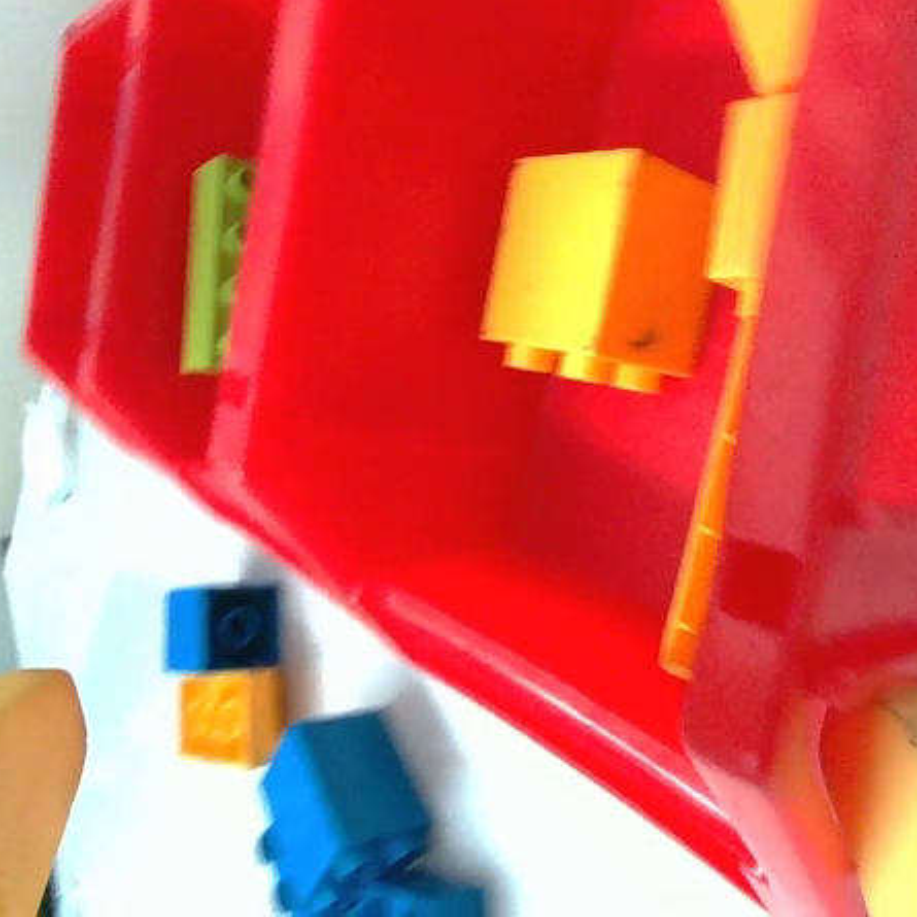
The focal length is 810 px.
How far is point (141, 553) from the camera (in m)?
0.44
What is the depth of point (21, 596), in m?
0.68
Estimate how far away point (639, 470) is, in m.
0.18
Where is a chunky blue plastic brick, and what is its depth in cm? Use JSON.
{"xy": [219, 627], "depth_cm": 29.8}
